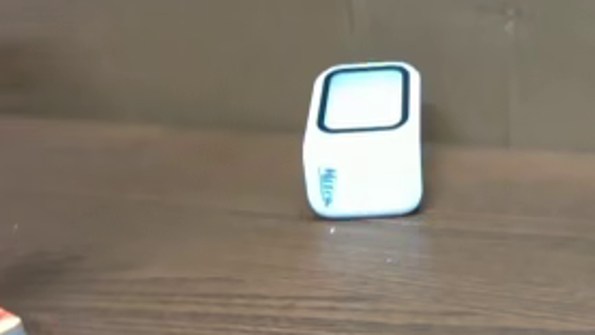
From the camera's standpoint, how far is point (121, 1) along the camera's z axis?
78.9 cm

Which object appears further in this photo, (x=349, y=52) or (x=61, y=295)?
(x=349, y=52)

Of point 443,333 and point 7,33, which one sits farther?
point 7,33

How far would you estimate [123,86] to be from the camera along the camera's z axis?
842 mm

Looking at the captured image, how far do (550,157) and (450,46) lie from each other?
13.6 cm

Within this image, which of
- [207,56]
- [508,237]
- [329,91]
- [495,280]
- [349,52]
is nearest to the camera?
[495,280]

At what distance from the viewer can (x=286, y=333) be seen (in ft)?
1.393

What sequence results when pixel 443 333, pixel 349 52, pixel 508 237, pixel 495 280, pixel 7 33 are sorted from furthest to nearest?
pixel 7 33
pixel 349 52
pixel 508 237
pixel 495 280
pixel 443 333

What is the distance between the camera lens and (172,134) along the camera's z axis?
785mm

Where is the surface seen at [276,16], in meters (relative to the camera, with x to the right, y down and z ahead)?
(-0.018, -0.148, 0.700)

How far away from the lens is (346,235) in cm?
52.4

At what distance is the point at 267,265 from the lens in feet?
1.641

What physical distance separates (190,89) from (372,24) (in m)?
0.238

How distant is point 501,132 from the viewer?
63.0 centimetres

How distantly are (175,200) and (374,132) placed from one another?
0.638 ft

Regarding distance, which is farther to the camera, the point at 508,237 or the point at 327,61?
the point at 327,61

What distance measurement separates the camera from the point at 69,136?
0.823 meters

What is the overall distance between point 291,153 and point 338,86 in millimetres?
124

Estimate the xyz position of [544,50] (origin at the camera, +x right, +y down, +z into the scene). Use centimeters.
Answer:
(21.4, -10.2, 57.9)

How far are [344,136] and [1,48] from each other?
553 mm

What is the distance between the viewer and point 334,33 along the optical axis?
676mm

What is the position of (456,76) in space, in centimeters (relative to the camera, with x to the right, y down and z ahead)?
(14.7, -8.4, 63.0)

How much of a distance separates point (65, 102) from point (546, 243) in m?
0.634
